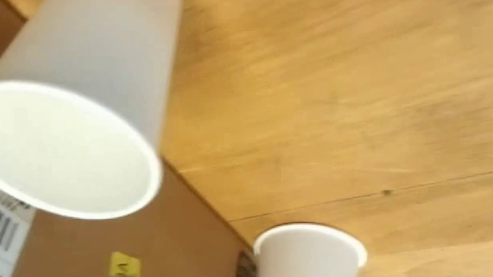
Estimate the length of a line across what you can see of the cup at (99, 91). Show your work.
Real size ≈ 7.3 cm
Opposite edges: (22, 28), (158, 139)
Size in the image = √((158 − 22)² + (139 − 28)²) = 176 px
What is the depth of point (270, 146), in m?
0.38
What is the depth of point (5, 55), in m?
0.23
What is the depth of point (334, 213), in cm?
42.6
